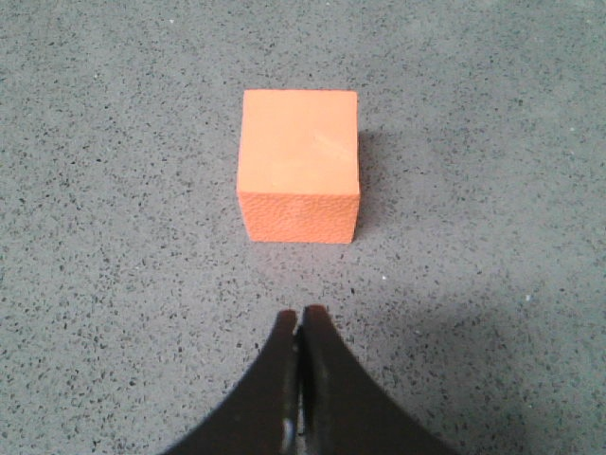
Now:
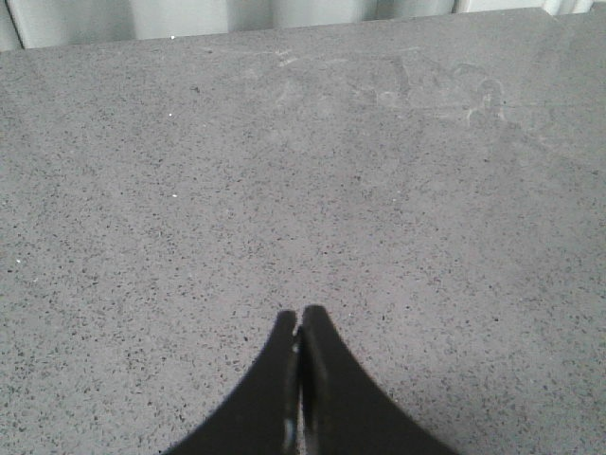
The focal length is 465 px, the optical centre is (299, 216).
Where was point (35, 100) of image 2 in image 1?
out of view
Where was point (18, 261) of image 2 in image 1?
[107, 150]
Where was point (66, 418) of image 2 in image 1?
[149, 343]
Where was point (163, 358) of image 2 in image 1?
[256, 295]
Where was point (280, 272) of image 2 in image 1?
[402, 214]
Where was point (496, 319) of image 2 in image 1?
out of view
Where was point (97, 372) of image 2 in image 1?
[184, 296]
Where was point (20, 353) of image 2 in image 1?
[105, 259]
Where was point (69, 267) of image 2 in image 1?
[161, 167]
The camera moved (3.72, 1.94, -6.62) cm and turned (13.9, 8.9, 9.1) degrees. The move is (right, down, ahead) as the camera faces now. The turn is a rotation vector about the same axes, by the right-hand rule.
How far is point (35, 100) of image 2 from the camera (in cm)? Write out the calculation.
Match in image 1: out of view, so can't triangulate
Depth ≈ 47.1 cm
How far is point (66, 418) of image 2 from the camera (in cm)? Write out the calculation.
Match in image 1: (149, 343)
Lens distortion: small
With the camera's turn undone = (149, 343) rotated by (-13.9, -8.9, -9.1) degrees = (78, 523)
Shift in y = 523 − 418 = 105 px
Pixels from centre = 523 − 216 = 307 px
Depth = (focal length × move down − pixels from centre × move ahead) / shift = (465 × 1.94 − 307 × (-6.62)) / 105 = (902.1 − (-2032.34)) / 105 = 2934.44 / 105 = 27.9 cm
